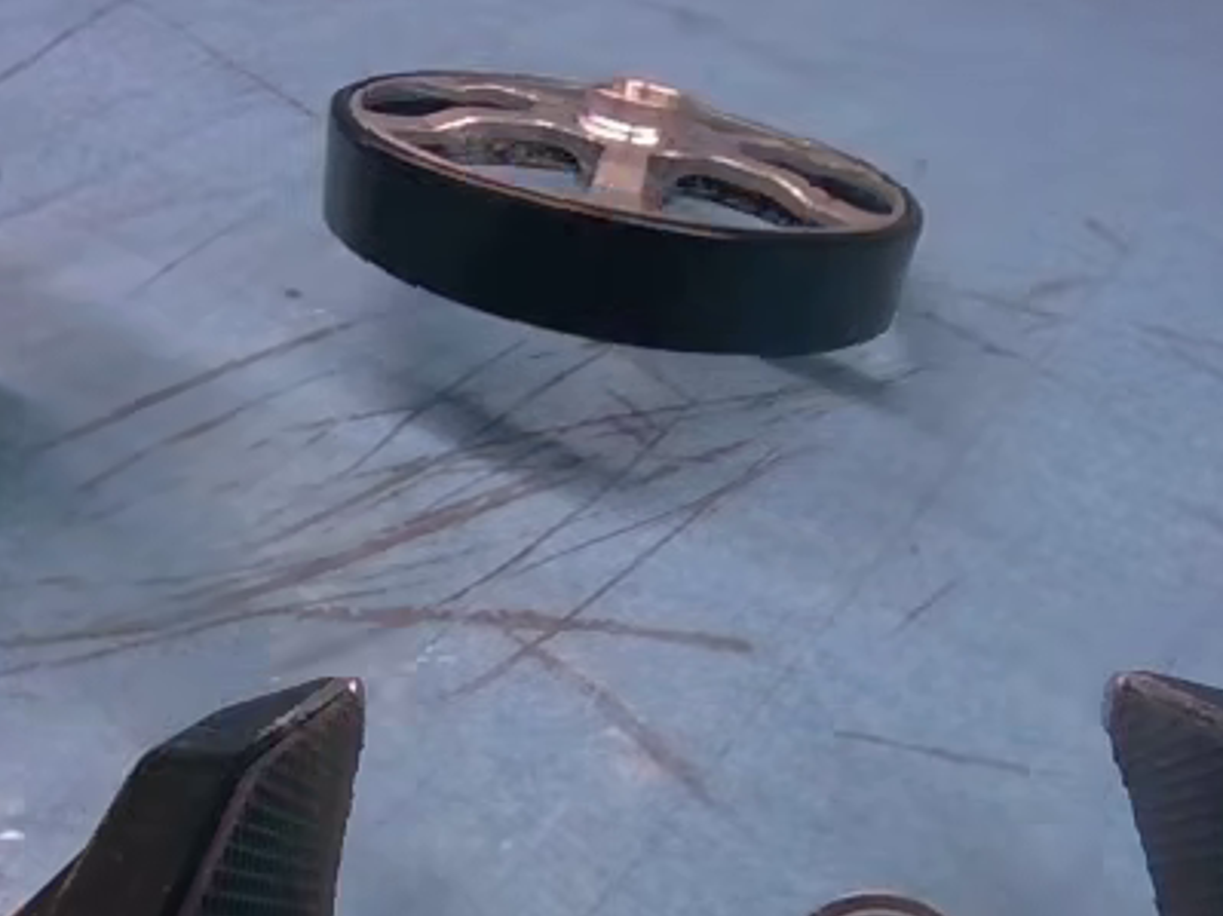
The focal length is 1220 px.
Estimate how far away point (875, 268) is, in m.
0.160
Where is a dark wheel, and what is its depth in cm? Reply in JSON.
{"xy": [623, 212], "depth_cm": 14.3}
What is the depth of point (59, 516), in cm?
15.7
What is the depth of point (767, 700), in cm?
14.0
